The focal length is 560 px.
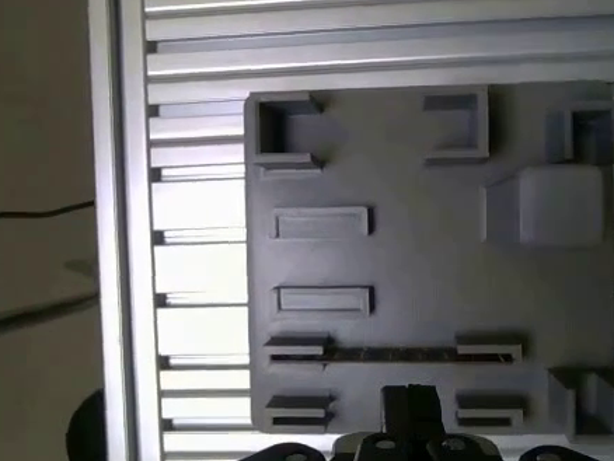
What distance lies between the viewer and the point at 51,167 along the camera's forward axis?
1.267 meters

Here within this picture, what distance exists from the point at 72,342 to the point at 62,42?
2.138 feet

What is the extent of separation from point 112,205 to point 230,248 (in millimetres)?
80

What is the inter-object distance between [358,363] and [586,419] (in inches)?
5.18

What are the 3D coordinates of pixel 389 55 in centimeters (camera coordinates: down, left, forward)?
(-10.5, -4.9, 33.1)

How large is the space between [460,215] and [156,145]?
19.2 cm

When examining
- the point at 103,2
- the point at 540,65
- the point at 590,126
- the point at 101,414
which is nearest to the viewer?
the point at 590,126

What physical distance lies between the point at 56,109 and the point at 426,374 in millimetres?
1175

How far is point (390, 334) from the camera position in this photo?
0.325m

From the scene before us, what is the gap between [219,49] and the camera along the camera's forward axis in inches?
13.75

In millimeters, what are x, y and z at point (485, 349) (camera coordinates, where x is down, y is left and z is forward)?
(66, -99, 299)

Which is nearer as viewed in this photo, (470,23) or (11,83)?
(470,23)

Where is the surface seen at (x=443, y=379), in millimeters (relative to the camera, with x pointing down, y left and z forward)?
(88, -81, 320)

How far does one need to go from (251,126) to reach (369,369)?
0.509ft

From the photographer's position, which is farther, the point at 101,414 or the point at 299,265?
the point at 101,414

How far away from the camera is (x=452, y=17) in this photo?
1.063 feet

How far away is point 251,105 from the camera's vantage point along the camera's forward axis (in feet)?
0.985

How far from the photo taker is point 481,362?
0.299 meters

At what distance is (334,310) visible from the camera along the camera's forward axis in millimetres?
324

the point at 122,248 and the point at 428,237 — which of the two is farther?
the point at 122,248

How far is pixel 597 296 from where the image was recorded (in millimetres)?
307

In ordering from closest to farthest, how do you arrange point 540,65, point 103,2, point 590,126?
point 590,126, point 540,65, point 103,2

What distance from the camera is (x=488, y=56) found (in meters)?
0.321
